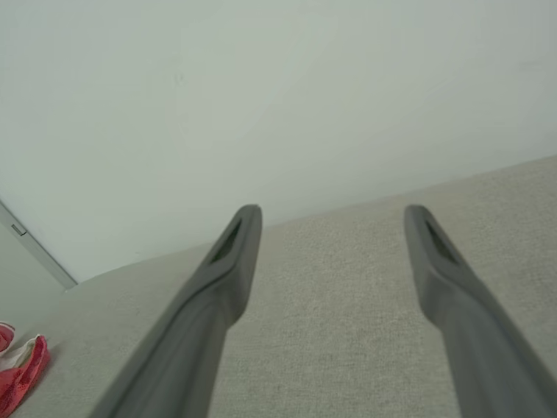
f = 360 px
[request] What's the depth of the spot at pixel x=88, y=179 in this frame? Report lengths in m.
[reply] 0.861
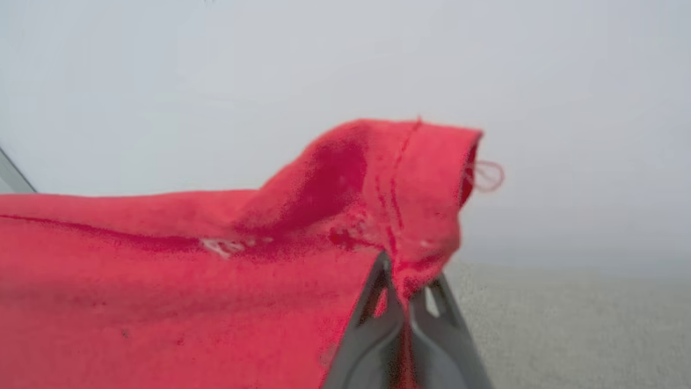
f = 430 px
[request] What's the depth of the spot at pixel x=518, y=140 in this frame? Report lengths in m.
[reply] 0.480
